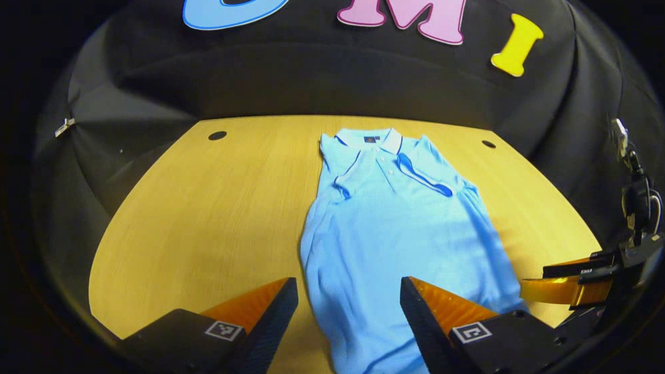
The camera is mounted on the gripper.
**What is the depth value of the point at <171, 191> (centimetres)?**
About 33 cm.

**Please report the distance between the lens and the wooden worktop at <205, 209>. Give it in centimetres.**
Depth: 31 cm.

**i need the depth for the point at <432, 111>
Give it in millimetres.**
Looks like 602 mm.

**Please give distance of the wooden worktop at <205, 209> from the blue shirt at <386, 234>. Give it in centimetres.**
I get 29 cm.

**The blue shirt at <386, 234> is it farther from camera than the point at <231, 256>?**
yes

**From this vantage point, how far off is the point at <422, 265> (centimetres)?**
The point at <422, 265> sits about 25 cm away.

